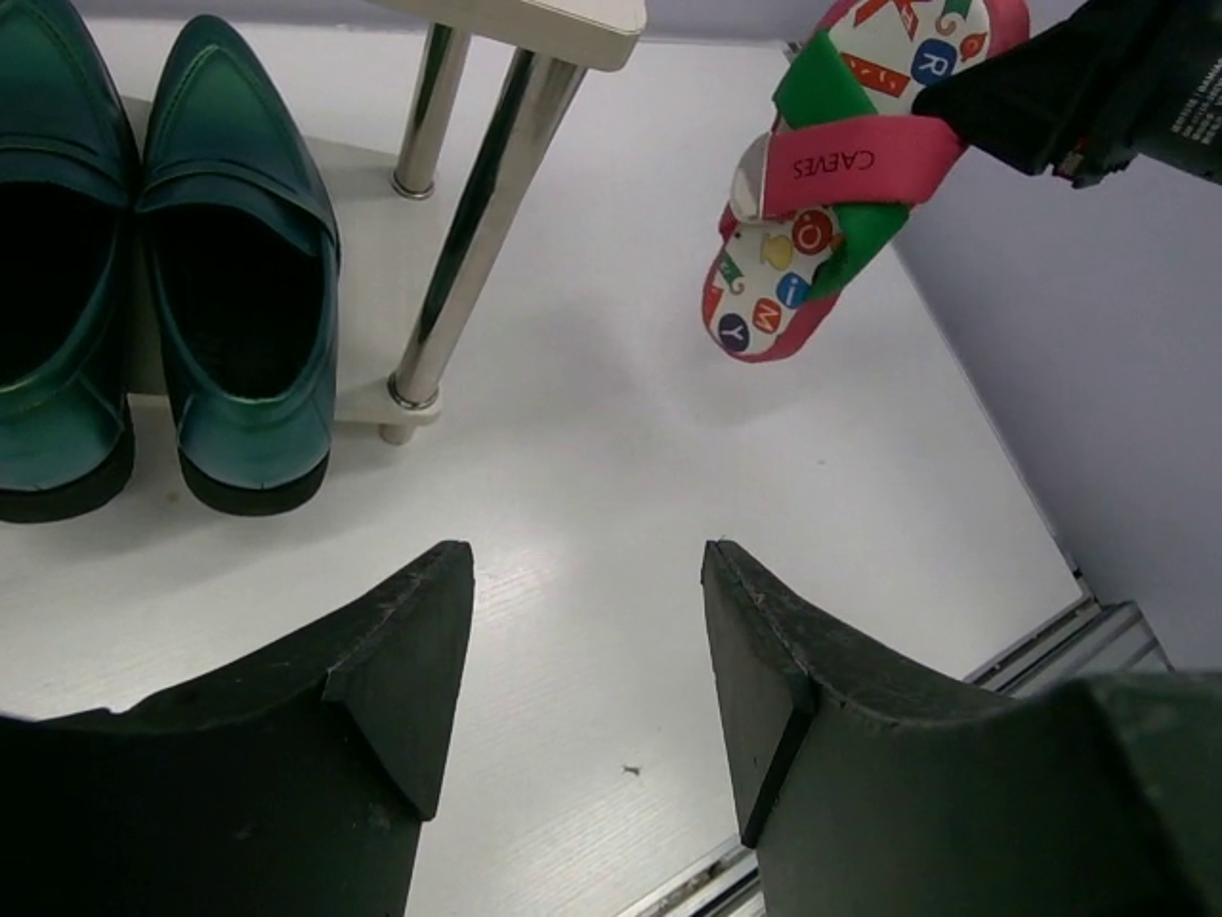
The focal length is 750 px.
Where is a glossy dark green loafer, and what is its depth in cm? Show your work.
Position in the image: (235, 218)
Edges: (152, 280), (336, 247)
Apparent span = √((336 - 152)² + (280 - 247)²) = 187 px
Physical span ≈ 9.0 cm
Distance = focal length × physical span / apparent span = 750 × 9.0 / 187 = 36.1 cm
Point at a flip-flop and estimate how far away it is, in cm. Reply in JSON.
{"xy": [829, 186], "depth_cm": 41.5}
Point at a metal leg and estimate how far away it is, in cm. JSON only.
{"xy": [541, 85], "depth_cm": 24.6}
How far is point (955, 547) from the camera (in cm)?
69.6
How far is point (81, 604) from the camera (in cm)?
40.2
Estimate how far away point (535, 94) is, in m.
0.250
